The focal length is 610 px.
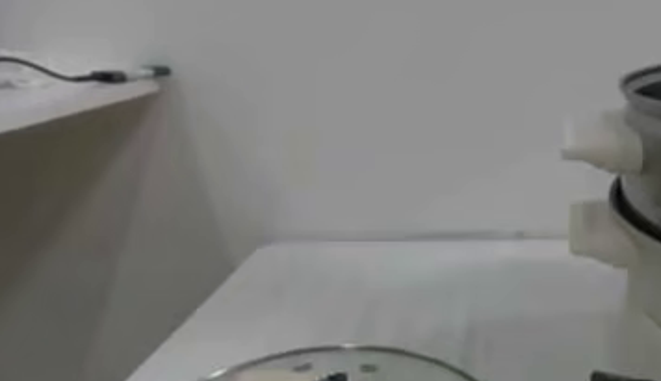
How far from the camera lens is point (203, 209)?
0.816 metres

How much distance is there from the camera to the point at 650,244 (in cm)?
30.3

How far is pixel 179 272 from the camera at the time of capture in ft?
2.797

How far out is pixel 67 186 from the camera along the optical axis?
861mm

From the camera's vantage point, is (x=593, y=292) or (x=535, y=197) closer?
(x=593, y=292)

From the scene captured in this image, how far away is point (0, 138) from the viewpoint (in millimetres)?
866

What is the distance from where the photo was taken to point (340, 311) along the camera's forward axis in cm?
59.0

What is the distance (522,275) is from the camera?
0.606m

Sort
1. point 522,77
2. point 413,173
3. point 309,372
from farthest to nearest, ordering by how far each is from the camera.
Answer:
point 413,173 > point 522,77 > point 309,372

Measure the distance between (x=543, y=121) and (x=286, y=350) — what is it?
0.369 metres

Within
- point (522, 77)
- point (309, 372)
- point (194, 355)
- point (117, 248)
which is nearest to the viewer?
point (309, 372)

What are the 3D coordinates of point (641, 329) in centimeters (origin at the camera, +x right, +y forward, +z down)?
(18.8, 33.9, 8.4)

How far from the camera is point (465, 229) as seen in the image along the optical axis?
721mm

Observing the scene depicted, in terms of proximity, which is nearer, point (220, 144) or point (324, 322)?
point (324, 322)

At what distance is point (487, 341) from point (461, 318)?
0.147 feet

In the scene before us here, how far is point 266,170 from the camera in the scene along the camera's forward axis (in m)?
0.775

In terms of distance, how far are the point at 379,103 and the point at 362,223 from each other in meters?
0.150

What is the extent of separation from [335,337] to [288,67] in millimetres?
332

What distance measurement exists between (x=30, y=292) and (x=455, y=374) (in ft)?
2.302

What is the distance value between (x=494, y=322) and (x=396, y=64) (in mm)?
315

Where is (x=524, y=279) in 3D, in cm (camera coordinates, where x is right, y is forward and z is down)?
(19.7, 59.7, 9.0)

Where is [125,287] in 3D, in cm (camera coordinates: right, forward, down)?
(-27.4, 88.3, 13.3)
